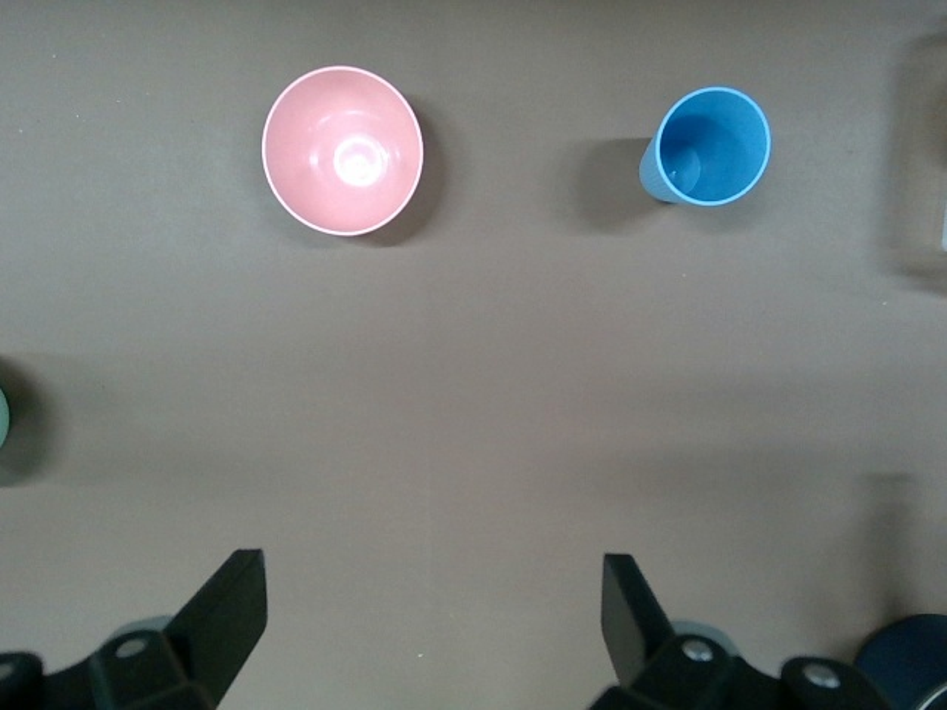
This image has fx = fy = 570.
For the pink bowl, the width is 0.135 m.
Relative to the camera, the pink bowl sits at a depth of 0.515 m.
